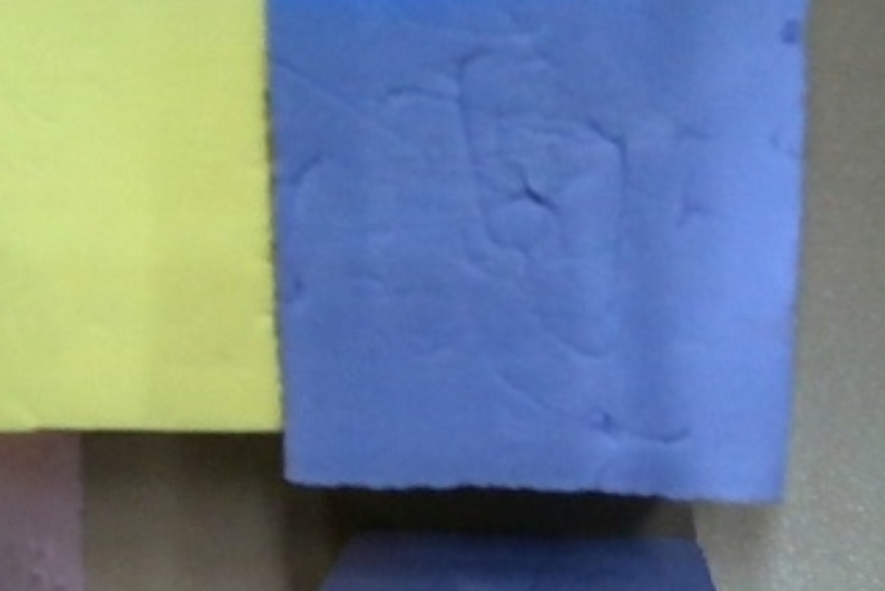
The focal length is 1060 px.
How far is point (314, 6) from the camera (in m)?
0.113
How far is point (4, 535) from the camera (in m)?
0.153
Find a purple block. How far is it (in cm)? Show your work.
Position in the image: (537, 148)
Edge pixels: (279, 205), (799, 225)
Size in pixels = √((799 − 279)² + (225 − 205)²) = 520 px
Actual size ≈ 5.8 cm
Depth = focal length × actual size / size in pixels = 1060 × 5.8 / 520 = 11.8 cm
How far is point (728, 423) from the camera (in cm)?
12.2
